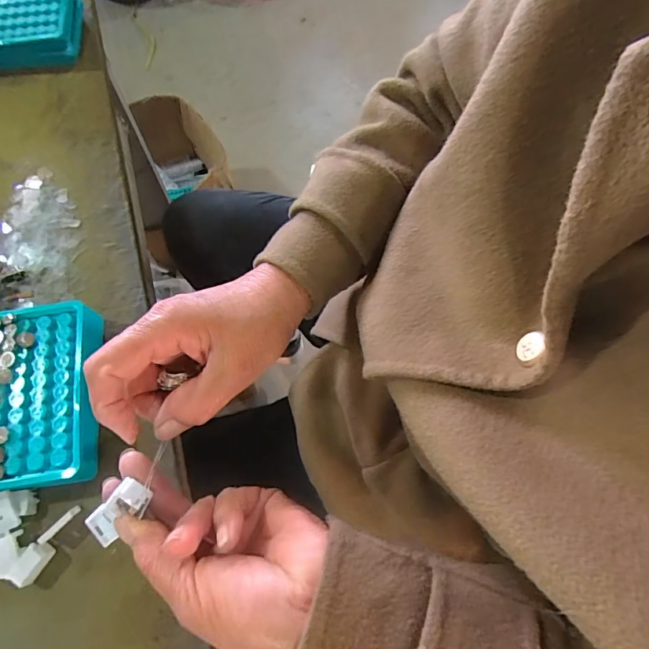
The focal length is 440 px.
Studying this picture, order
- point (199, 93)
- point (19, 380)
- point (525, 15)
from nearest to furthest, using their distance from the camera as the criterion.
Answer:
point (525, 15), point (19, 380), point (199, 93)

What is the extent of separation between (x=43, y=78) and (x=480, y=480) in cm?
54.5

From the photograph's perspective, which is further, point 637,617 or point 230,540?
point 230,540

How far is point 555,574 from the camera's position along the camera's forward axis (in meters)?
0.162

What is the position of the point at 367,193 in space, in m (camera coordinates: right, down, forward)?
(0.026, -0.083, 0.278)

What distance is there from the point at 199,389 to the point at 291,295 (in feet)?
0.245

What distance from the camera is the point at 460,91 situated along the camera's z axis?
26.8 cm

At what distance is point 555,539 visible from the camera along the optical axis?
166mm

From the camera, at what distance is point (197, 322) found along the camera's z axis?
0.743 feet

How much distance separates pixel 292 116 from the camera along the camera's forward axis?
1369mm

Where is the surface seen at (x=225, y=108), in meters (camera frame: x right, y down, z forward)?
(-0.333, -0.722, 1.429)

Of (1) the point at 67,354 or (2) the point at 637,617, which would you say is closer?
(2) the point at 637,617

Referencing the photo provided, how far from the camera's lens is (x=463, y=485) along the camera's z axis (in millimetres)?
194

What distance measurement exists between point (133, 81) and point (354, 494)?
1.456m

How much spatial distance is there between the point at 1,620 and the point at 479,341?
13.77 inches

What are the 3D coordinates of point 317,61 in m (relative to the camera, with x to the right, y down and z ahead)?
(-0.027, -0.900, 1.476)

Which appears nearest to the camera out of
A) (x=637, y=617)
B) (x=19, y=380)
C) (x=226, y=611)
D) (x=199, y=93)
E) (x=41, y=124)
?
(x=637, y=617)

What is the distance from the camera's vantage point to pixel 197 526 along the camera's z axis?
0.207 meters

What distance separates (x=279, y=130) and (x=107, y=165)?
1.030m

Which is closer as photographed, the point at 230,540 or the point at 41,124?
the point at 230,540

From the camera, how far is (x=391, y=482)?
1.131 feet

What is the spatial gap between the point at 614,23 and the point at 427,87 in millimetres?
143

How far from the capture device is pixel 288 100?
54.97 inches
